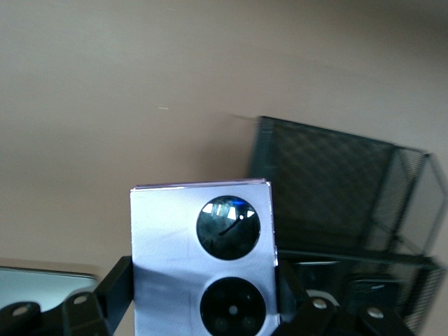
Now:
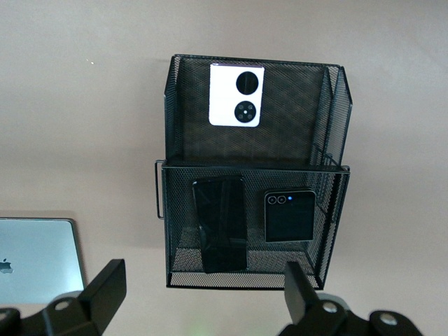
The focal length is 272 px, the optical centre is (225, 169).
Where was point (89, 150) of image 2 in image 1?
hidden
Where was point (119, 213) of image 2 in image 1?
hidden
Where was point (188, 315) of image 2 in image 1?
out of view
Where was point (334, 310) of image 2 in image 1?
on the gripper
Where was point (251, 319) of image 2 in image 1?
out of view
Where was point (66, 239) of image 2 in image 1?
hidden
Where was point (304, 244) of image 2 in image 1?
hidden
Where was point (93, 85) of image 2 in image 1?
[161, 130]
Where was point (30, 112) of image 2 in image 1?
[80, 150]
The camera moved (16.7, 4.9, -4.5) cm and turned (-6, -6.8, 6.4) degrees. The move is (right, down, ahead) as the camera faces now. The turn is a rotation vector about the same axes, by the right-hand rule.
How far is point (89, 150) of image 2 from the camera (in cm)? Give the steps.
Match in image 1: hidden, so can't triangulate
Estimated depth ≈ 49.2 cm
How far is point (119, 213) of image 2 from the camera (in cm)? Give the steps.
Match in image 1: hidden, so can't triangulate
Estimated depth ≈ 53.7 cm
